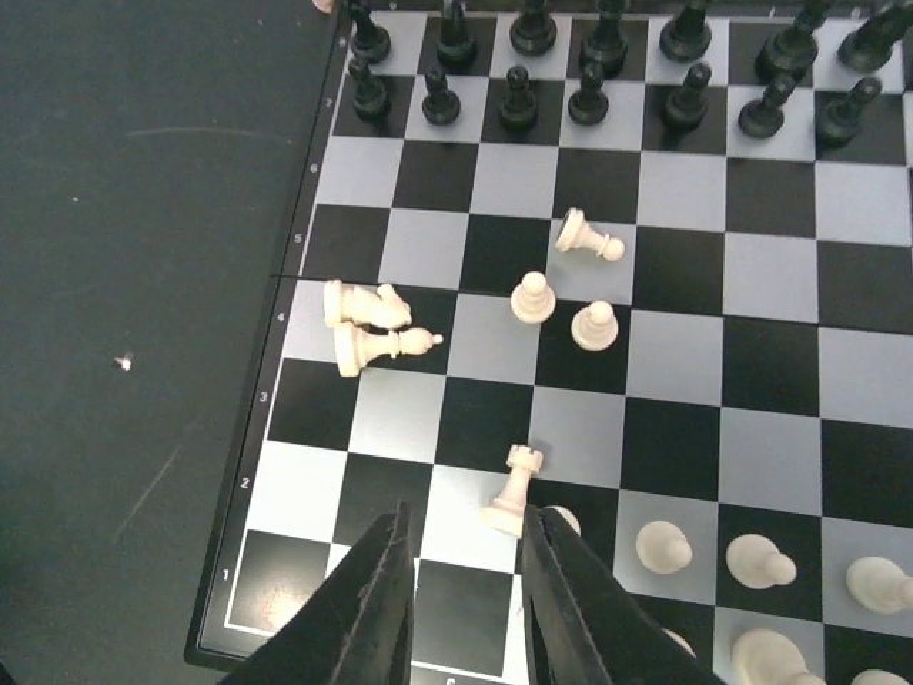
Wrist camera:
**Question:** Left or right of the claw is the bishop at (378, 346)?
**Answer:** Looks like left.

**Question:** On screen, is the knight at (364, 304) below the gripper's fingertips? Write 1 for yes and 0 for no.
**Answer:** 0.

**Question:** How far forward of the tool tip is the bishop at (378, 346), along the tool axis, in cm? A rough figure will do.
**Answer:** Roughly 11 centimeters ahead of the tips.

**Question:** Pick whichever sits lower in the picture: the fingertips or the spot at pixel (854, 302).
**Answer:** The fingertips are lower in the picture.

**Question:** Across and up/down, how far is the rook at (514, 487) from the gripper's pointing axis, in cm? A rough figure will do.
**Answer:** The gripper should go 2 centimeters right and 5 centimeters down.

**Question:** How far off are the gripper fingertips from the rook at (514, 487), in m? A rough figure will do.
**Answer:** It measures 0.09 meters.

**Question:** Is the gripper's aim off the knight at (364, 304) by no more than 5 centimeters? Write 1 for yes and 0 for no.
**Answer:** 1

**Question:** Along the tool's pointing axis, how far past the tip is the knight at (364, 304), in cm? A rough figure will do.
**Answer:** About 12 centimeters along the axis.

